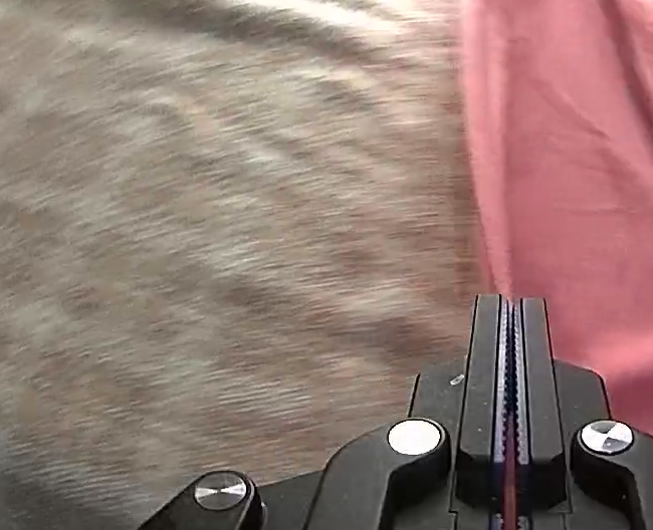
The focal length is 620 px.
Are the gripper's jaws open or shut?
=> The jaws are shut, or very nearly so.
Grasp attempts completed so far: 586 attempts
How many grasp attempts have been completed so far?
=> 586 attempts
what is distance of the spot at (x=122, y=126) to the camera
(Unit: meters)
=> about 0.203m
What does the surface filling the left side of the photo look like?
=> It looks like a blurry, brownish-grey textured fabric.
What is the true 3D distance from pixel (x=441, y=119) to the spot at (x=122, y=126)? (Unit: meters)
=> about 0.119m
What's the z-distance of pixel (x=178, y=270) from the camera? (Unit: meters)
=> about 0.178m
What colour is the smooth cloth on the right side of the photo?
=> The cloth on the right is pink.
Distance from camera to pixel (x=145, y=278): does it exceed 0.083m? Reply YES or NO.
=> YES
